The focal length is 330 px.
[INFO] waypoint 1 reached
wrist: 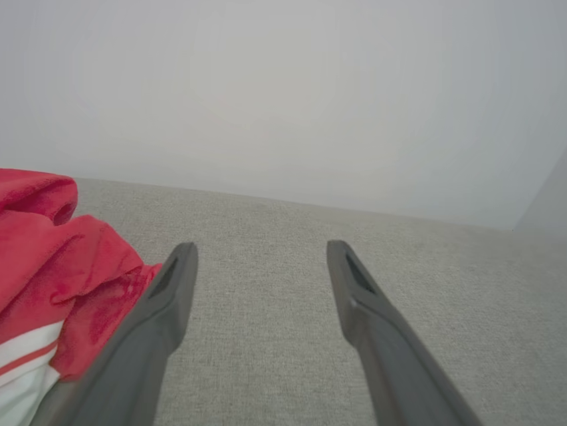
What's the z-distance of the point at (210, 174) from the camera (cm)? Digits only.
54.8
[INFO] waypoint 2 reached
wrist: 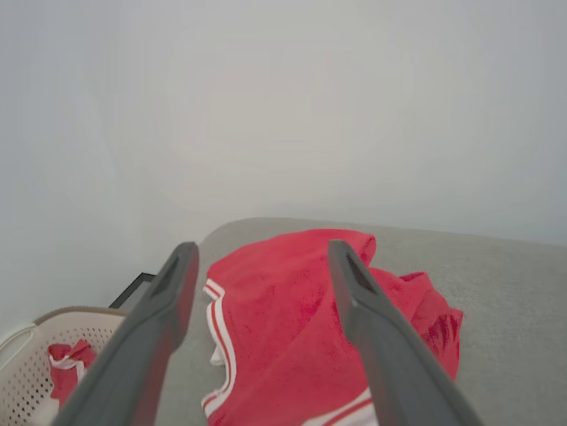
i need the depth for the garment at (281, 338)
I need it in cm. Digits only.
23.7
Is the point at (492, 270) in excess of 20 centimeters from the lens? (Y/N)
Y.
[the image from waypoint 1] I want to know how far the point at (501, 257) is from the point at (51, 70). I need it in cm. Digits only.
61.1
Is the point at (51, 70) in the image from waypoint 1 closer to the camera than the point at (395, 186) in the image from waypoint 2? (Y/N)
Y.
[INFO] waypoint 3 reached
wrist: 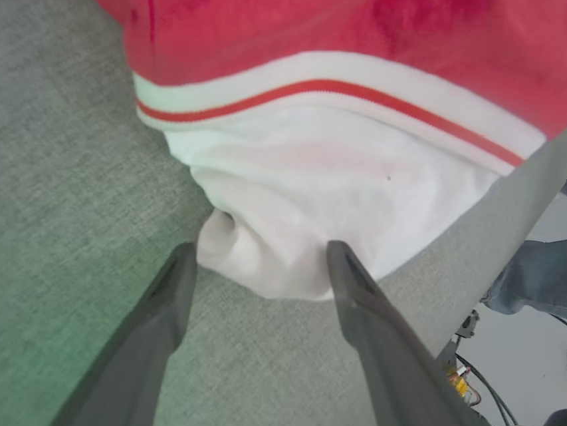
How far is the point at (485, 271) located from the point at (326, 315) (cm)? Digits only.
13.0
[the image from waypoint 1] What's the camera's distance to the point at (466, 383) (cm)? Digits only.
23.4
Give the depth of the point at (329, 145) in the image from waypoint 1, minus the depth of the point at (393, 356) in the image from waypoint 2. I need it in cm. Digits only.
48.3
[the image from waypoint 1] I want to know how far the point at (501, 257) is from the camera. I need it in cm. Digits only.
36.1
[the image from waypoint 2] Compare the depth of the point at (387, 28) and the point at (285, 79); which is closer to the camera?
point at (387, 28)
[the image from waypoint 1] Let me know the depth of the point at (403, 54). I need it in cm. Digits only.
48.3
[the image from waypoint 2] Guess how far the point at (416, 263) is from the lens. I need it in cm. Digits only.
38.6
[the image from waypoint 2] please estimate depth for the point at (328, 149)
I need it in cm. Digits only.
56.7
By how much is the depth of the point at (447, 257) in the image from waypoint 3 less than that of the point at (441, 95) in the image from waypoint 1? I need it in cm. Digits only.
33.6
